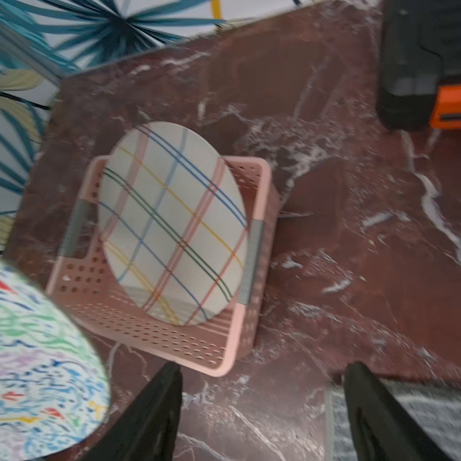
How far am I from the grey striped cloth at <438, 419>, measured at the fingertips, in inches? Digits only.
8.7
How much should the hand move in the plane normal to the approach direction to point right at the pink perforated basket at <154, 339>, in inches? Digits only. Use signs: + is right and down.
(-5.0, 6.1)
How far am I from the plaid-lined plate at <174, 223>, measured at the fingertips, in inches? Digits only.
11.2
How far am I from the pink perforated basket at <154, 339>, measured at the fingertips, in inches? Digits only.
9.9
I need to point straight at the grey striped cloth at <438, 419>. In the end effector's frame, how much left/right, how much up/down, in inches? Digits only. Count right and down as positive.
(5.9, 5.8)
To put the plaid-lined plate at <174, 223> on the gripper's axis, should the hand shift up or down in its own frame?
down
